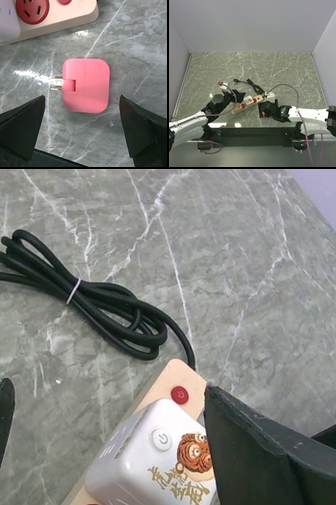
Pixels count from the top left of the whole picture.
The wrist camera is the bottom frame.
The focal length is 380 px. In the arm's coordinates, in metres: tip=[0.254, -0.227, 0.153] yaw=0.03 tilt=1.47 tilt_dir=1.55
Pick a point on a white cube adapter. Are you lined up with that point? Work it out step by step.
White cube adapter: at (152, 471)
Spot straight below the gripper: (27, 475)
Offset right in the image ≈ 0.047 m
Offset up in the image ≈ -0.014 m
Image right, in the arm's axes = (cos(yaw), sin(yaw)) = (cos(0.03), sin(0.03)) = (1.000, 0.030)
Image up, in the arm's axes = (-sin(yaw), cos(yaw)) = (-0.030, 1.000)
Move = offset right × image right + offset up × image up = 0.047 × (1.000, 0.030) + (-0.014) × (-0.030, 1.000) = (0.047, -0.013) m
New position = tip + move = (0.254, -0.227) + (0.047, -0.013) = (0.301, -0.240) m
Distance to move = √(0.047² + (-0.013)²) = 0.049 m
Lined up (within 0.02 m)? 0.049 ≥ 0.02, so no
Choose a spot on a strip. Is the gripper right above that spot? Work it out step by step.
Strip: at (177, 378)
Spot straight below the gripper: (27, 475)
Offset right in the image ≈ 0.105 m
Offset up in the image ≈ 0.083 m
Image right, in the arm's axes = (cos(yaw), sin(yaw)) = (cos(0.03), sin(0.03)) = (1.000, 0.030)
Image up, in the arm's axes = (-sin(yaw), cos(yaw)) = (-0.030, 1.000)
Move = offset right × image right + offset up × image up = 0.105 × (1.000, 0.030) + 0.083 × (-0.030, 1.000) = (0.103, 0.086) m
New position = tip + move = (0.254, -0.227) + (0.103, 0.086) = (0.357, -0.141) m
Distance to move = √(0.103² + 0.086²) = 0.134 m
Lined up (within 0.02 m)? 0.134 ≥ 0.02, so no
